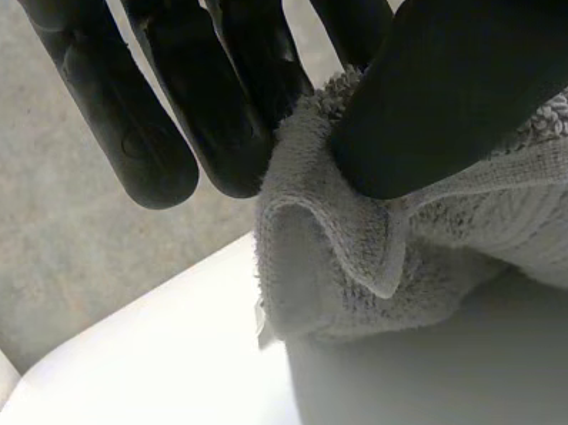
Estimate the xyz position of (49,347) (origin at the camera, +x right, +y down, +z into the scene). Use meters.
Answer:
(-0.272, 0.157, 0.666)

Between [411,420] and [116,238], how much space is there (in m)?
0.494

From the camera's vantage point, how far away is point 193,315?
50.2 centimetres

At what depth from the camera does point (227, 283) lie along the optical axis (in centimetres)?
53.9

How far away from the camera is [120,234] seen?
659 millimetres

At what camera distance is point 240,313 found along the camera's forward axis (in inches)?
17.70

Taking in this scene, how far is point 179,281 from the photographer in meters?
0.641

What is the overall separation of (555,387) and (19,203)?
0.586 meters

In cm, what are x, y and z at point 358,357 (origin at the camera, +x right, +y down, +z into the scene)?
(4.0, 7.7, 29.8)

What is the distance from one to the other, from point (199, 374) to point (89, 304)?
32.7 centimetres

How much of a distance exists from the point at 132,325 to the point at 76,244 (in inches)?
5.40

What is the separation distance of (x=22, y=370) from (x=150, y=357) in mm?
283

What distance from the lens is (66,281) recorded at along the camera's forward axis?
2.158ft

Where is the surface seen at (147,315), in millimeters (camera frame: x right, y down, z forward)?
(-138, 105, 580)

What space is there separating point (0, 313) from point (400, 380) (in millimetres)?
542

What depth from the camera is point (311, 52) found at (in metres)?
0.658

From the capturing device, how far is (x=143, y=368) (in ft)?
1.490

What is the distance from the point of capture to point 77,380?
1.713 feet
